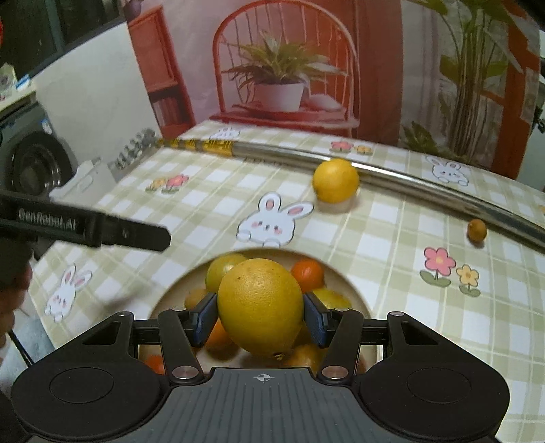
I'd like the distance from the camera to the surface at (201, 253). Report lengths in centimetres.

29.8 centimetres

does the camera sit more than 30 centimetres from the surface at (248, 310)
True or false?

false

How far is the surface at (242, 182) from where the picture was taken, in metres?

0.389 metres

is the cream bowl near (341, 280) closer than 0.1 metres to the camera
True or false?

false

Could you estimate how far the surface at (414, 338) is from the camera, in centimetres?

7.1 centimetres

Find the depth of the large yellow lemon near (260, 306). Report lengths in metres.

0.119 metres

